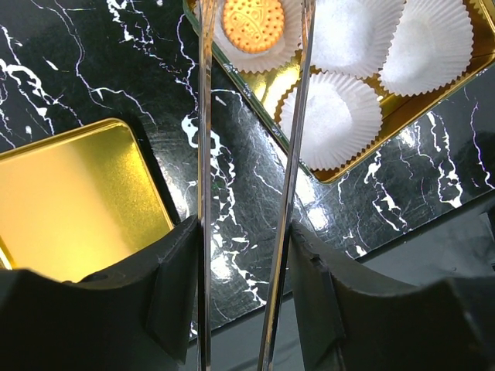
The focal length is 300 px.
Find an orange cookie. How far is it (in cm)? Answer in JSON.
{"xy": [253, 22], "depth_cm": 22.9}
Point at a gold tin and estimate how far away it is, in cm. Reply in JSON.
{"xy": [81, 205], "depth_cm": 27.5}
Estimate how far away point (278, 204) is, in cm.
28.7
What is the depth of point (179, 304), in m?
0.103
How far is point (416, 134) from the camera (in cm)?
27.7
